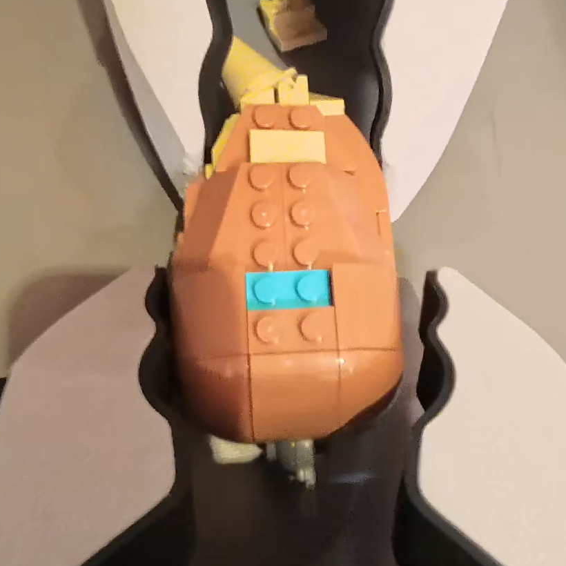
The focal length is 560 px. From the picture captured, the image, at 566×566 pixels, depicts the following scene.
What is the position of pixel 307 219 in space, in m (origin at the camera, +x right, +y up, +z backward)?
(0.005, 0.012, -0.111)

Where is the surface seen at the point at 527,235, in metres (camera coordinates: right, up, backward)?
(0.077, 0.014, -0.174)

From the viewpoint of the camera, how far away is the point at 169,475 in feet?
0.243

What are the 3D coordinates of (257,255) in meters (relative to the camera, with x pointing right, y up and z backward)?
(-0.005, 0.005, -0.107)

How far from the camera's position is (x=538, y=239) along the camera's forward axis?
0.571 ft

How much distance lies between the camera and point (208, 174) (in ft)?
0.415

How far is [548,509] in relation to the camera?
0.070 meters

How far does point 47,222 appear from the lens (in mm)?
149

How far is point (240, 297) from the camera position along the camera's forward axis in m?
0.104

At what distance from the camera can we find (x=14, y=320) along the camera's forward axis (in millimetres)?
141

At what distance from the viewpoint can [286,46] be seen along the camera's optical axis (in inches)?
6.80

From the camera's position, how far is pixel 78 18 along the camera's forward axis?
0.551ft
